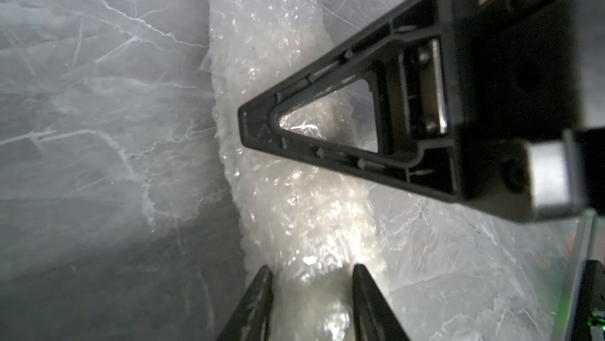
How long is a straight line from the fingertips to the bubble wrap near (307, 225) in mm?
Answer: It's 21 millimetres.
